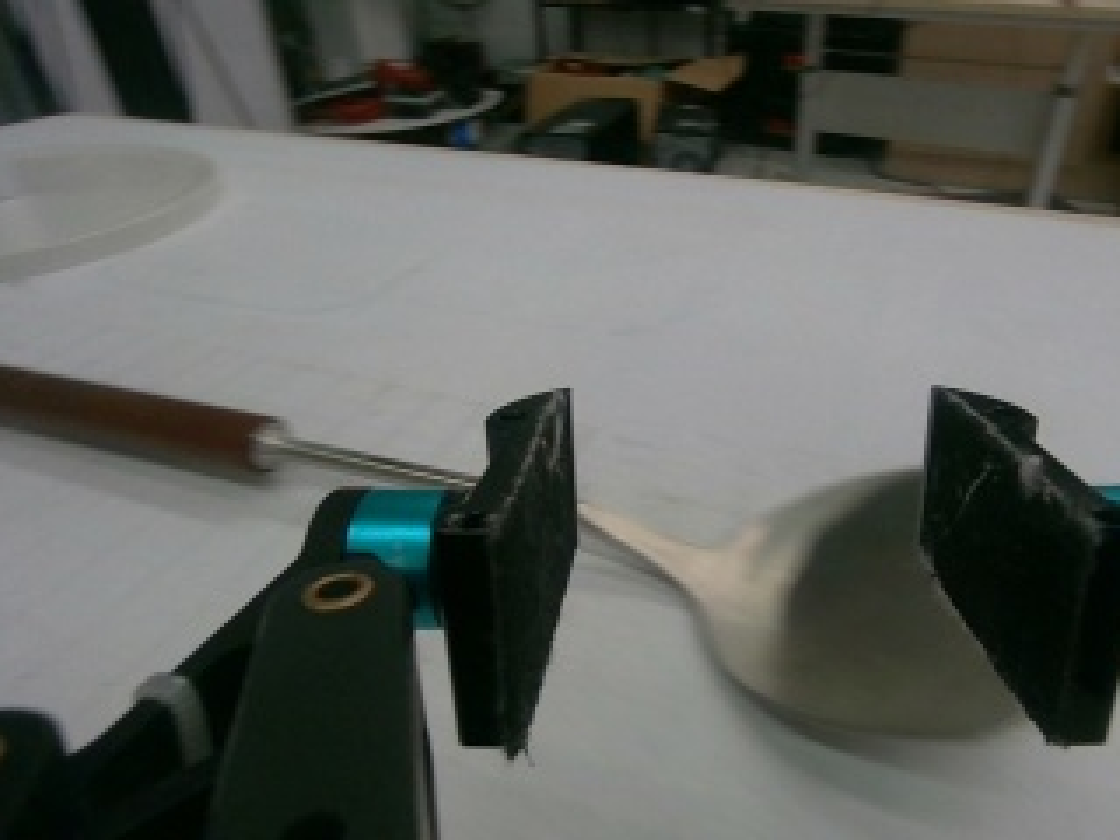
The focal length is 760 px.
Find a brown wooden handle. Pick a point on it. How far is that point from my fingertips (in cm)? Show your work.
Where the fingertips would meet: pixel (731, 463), depth ≈ 11.2 cm
Brown wooden handle: pixel (194, 435), depth ≈ 21.9 cm
Forward = object depth - fingertip depth = 21.9 - 11.2 = 10.7 cm
Right of the fingertips ≈ -14.7 cm
Down from the fingertips ≈ -0.2 cm
Total distance = √(forward² + right² + down²) = √(10.7² + (-14.7)² + (-0.2)²) = 18.2 cm
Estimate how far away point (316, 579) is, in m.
0.067
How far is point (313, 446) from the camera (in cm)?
22.7
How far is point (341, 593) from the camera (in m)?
0.068
